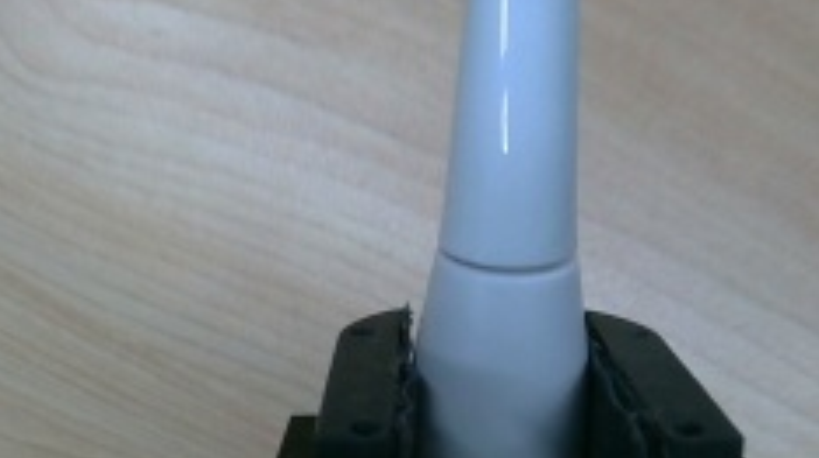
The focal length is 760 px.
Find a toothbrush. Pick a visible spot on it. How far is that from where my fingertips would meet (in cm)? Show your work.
Where the fingertips would meet: pixel (485, 368), depth ≈ 11.2 cm
Toothbrush: pixel (502, 337), depth ≈ 8.3 cm
Forward = object depth - fingertip depth = 8.3 - 11.2 = -2.9 cm
Right of the fingertips ≈ 0.0 cm
Down from the fingertips ≈ -0.5 cm
Total distance = sqrt(forward^2 + right^2 + down^2) = sqrt((-2.9)^2 + 0.0^2 + (-0.5)^2) = 2.9 cm
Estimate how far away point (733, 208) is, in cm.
18.5
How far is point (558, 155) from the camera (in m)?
0.079
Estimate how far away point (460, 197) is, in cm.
8.1
